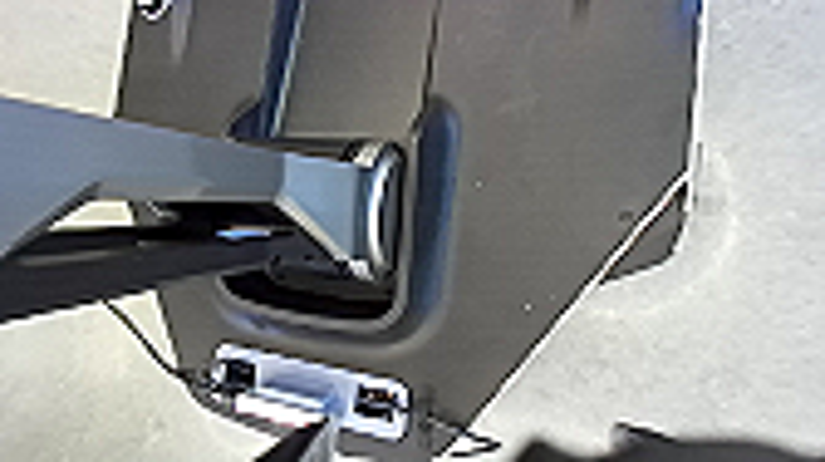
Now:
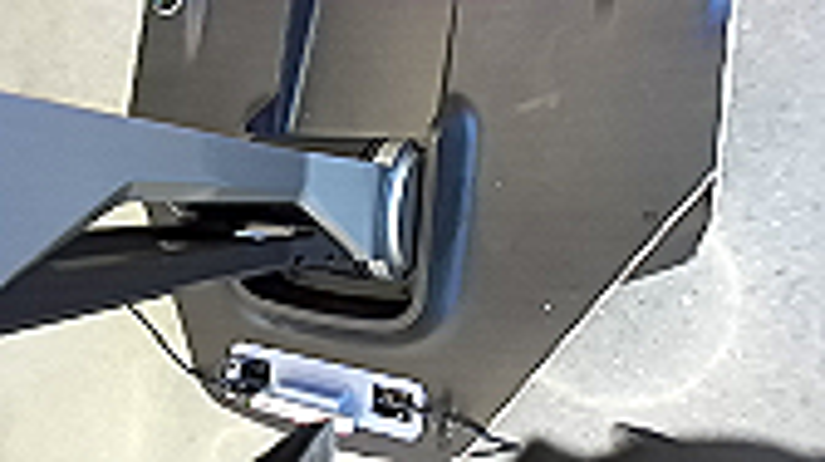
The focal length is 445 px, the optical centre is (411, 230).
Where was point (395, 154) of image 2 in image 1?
[375, 155]
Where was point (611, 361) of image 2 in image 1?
[600, 357]
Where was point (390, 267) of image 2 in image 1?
[370, 267]
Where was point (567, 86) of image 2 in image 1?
[545, 88]
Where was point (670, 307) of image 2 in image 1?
[653, 305]
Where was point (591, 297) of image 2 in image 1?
[569, 297]
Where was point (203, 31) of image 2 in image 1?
[189, 36]
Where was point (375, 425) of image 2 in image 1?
[358, 425]
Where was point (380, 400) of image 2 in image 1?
[364, 400]
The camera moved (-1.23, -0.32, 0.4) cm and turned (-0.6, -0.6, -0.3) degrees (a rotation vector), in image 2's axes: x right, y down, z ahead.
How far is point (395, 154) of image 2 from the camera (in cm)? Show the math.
In image 1: (375, 155)
Lens distortion: small
With the camera's turn undone = (375, 155) rotated by (0.6, 0.6, 0.3) degrees = (380, 150)
Disparity in x = 380 - 395 = -15 px
Pixels from centre = 380 - 411 = -31 px
Depth = (focal length · move right - pixels from centre · move ahead) / disparity = (445 · (-1.23) - (-31) · 0.4) / (-15) = (-547.35 - (-12.4)) / (-15) = -534.95 / (-15) = 35.7 cm
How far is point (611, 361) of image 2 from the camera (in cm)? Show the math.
In image 1: (600, 357)
Lens distortion: small
With the camera's turn undone = (600, 357) rotated by (0.6, 0.6, 0.3) degrees = (604, 354)
Disparity in x = 604 - 611 = -7 px, too small to triangulate
Estimated depth ≈ 64.4 cm
